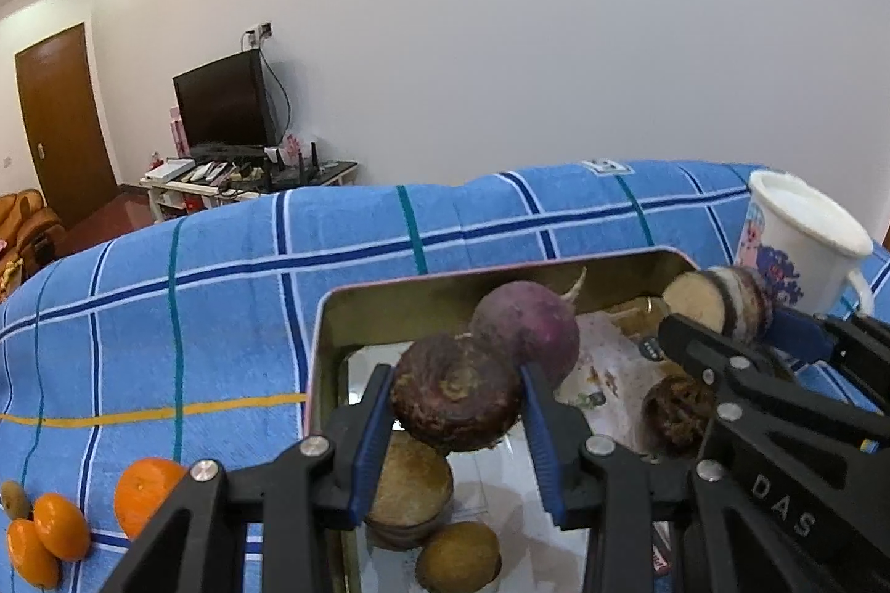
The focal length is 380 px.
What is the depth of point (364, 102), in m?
1.261
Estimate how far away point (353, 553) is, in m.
0.114
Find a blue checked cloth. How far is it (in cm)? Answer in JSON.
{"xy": [164, 341], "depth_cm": 17.5}
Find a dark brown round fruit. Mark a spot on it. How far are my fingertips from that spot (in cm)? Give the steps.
Where the fingertips would meet: pixel (456, 378), depth ≈ 13.1 cm
Dark brown round fruit: pixel (455, 391), depth ≈ 9.9 cm
Ahead = object depth - fingertip depth = 9.9 - 13.1 = -3.2 cm
Right of the fingertips ≈ 0.0 cm
Down from the fingertips ≈ -0.5 cm
Total distance = sqrt(ahead^2 + right^2 + down^2) = sqrt((-3.2)^2 + 0.0^2 + (-0.5)^2) = 3.2 cm
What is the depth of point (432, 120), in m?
1.209
